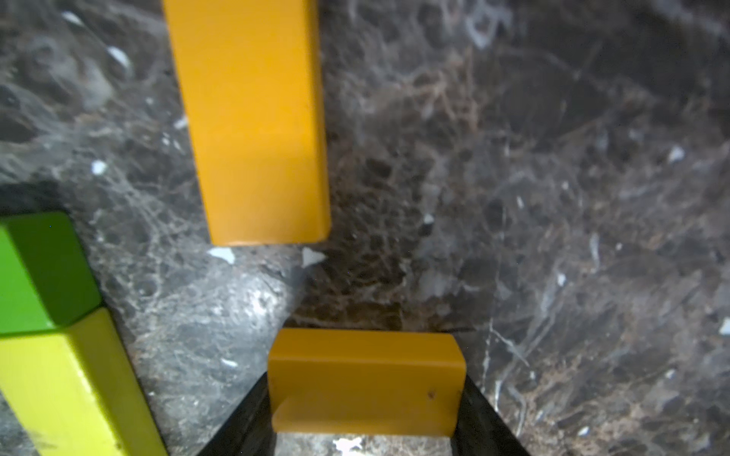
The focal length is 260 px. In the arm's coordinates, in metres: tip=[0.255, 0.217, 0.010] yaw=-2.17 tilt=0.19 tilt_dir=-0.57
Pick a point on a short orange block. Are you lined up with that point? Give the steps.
Short orange block: at (365, 363)
Where the gripper would land: (363, 377)
Error right in the picture ≈ 0.001 m
Error up in the picture ≈ 0.019 m
Picture right, in the arm's axes = (cos(yaw), sin(yaw)) = (cos(-2.17), sin(-2.17)) = (-0.564, -0.826)
Picture up, in the arm's axes = (-sin(yaw), cos(yaw)) = (0.826, -0.564)
Move = error right × picture right + error up × picture up = 0.001 × (-0.564, -0.826) + 0.019 × (0.826, -0.564) = (0.015, -0.012) m
Target = tip + move = (0.255, 0.217) + (0.015, -0.012) = (0.270, 0.205) m
Distance to move = √(0.015² + (-0.012)²) = 0.019 m
Lined up (within 0.02 m)? 0.019 < 0.02, so yes
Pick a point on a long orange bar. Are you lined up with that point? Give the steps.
Long orange bar: at (252, 119)
Where the gripper would land: (363, 377)
Error right in the picture ≈ -0.024 m
Error up in the picture ≈ 0.082 m
Picture right, in the arm's axes = (cos(yaw), sin(yaw)) = (cos(-2.17), sin(-2.17)) = (-0.564, -0.826)
Picture up, in the arm's axes = (-sin(yaw), cos(yaw)) = (0.826, -0.564)
Move = error right × picture right + error up × picture up = -0.024 × (-0.564, -0.826) + 0.082 × (0.826, -0.564) = (0.081, -0.026) m
Target = tip + move = (0.255, 0.217) + (0.081, -0.026) = (0.336, 0.191) m
Distance to move = √(0.081² + (-0.026)²) = 0.085 m
Lined up (within 0.02 m)? 0.085 ≥ 0.02, so no
